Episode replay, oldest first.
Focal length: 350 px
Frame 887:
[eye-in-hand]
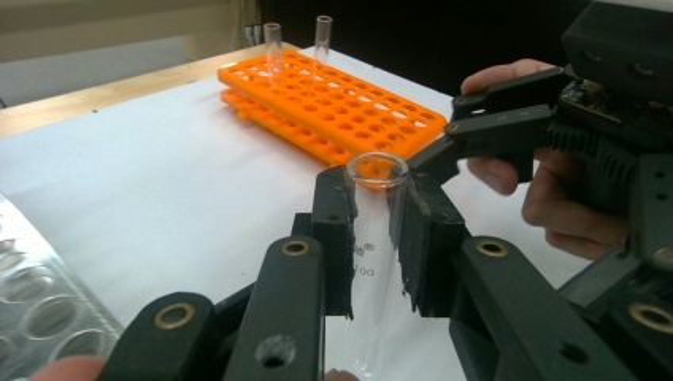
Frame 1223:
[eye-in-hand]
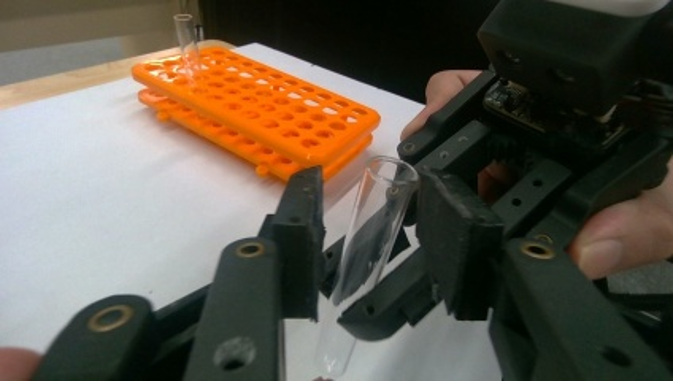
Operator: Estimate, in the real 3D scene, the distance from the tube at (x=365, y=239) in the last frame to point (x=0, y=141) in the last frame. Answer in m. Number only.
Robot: 0.377
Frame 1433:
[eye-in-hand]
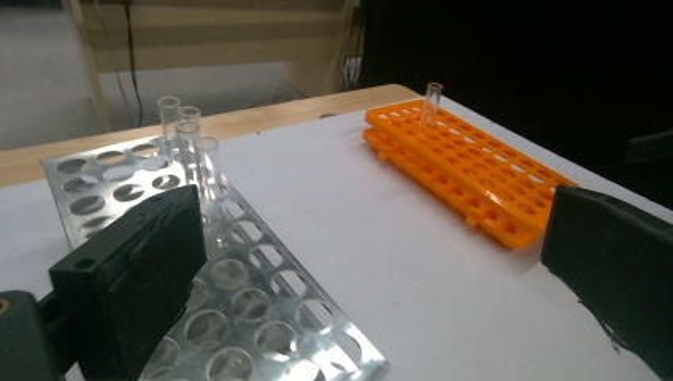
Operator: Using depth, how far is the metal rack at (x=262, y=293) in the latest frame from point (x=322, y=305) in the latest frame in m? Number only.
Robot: 0.033
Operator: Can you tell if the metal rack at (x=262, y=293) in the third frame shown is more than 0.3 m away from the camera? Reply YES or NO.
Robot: NO
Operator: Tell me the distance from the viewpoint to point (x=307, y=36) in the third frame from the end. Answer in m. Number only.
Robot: 1.437
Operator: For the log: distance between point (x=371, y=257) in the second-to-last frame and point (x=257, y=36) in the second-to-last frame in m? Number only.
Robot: 1.477
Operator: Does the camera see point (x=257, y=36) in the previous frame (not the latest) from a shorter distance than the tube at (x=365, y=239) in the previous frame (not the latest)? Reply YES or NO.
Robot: NO
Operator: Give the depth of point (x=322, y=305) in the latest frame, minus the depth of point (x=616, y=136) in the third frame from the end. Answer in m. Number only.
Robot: 0.042
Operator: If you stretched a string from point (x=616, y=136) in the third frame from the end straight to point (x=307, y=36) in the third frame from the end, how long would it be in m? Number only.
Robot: 1.455
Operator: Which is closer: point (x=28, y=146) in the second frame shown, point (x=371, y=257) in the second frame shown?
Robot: point (x=371, y=257) in the second frame shown
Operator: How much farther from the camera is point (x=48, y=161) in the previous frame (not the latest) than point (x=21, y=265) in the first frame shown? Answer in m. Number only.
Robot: 0.145
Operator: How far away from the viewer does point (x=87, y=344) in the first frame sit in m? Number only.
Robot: 0.132
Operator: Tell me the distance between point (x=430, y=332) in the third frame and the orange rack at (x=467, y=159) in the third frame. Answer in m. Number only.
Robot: 0.203
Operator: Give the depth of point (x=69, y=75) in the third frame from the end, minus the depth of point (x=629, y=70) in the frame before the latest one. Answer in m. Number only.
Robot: 1.744
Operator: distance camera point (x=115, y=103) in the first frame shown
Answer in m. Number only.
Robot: 0.438
